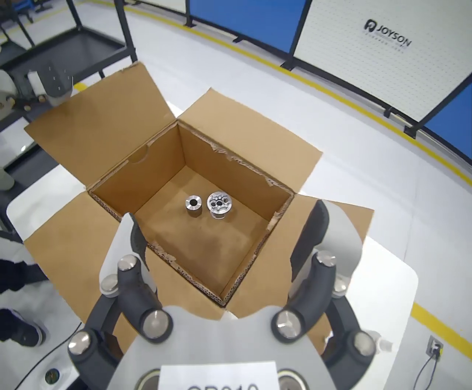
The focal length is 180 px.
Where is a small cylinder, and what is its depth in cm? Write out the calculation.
Location: (194, 201)
Edges: (193, 195), (193, 217)
Size in pixels = 217 - 195 = 22 px
Physical size ~ 5.4 cm
Depth = focal length * physical size / size in pixels = 180 * 5.4 / 22 = 44.2 cm
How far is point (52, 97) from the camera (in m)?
0.212
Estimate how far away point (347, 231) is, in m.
0.076
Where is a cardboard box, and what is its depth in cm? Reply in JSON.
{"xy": [140, 160], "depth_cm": 36.9}
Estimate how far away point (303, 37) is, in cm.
174.2
